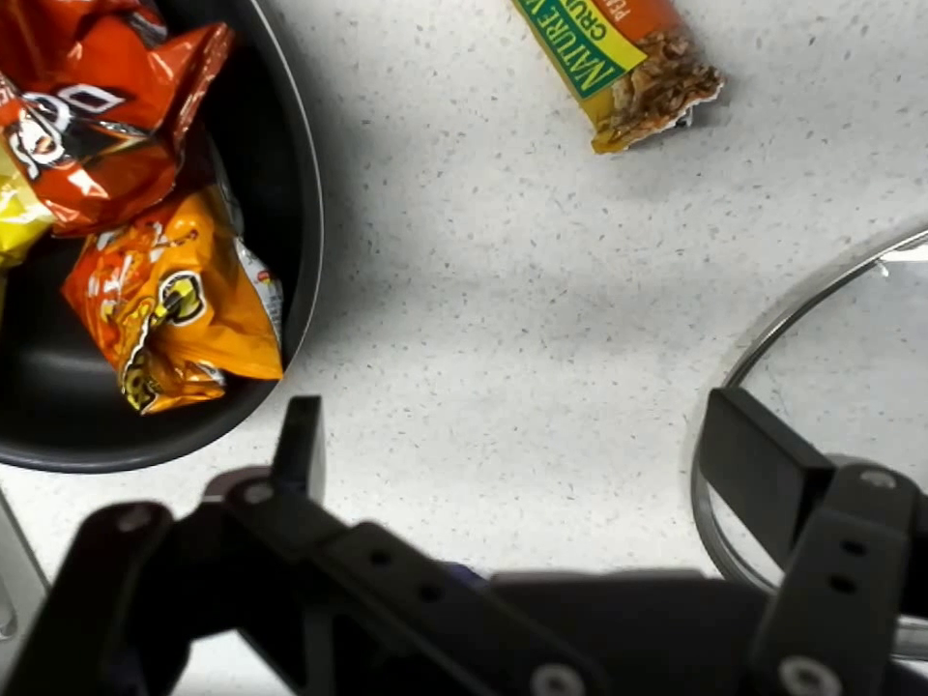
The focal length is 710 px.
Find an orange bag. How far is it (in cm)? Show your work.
Position in the image: (211, 301)
Endpoints: (138, 218), (221, 395)
Size in the image = √((221 - 138)² + (395 - 218)²) = 195 px
True size ≈ 8.0 cm
Distance = focal length · true size / size in the image = 710 · 8.0 / 195 = 29.1 cm
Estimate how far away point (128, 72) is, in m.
0.244
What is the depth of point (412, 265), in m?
0.324
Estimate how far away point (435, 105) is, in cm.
28.6
